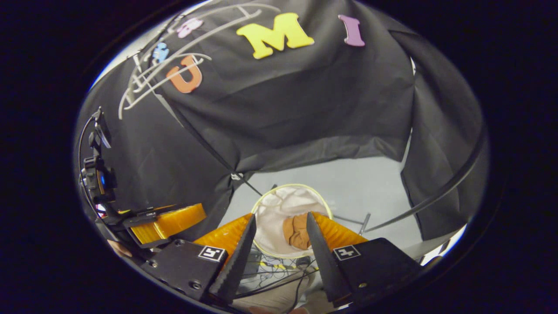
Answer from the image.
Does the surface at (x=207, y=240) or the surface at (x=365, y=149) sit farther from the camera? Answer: the surface at (x=365, y=149)
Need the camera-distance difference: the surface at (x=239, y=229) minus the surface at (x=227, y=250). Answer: ~3.6 centimeters
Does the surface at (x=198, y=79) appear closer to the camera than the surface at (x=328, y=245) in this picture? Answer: no
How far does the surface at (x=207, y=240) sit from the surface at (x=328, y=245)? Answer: ~8.9 centimeters
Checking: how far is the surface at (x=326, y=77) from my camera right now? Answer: ~36.5 centimeters
